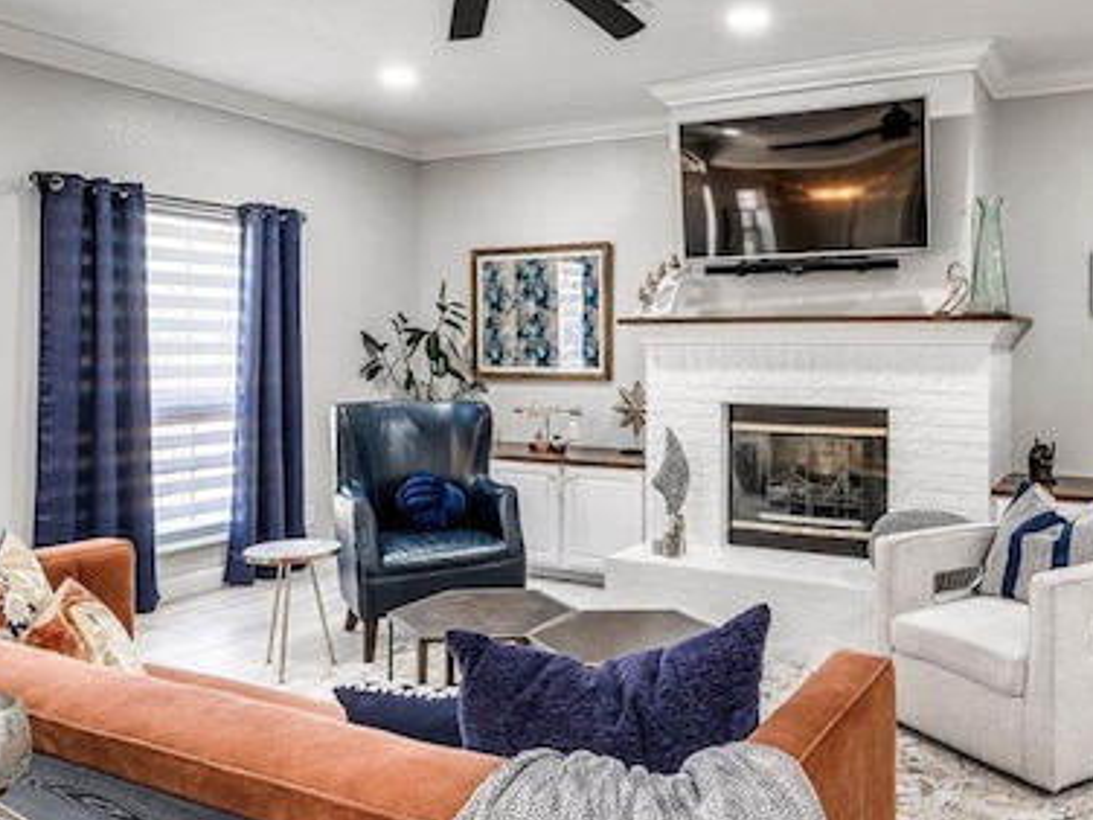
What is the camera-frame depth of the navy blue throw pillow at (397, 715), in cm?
156.3
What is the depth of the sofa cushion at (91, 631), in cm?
213.1
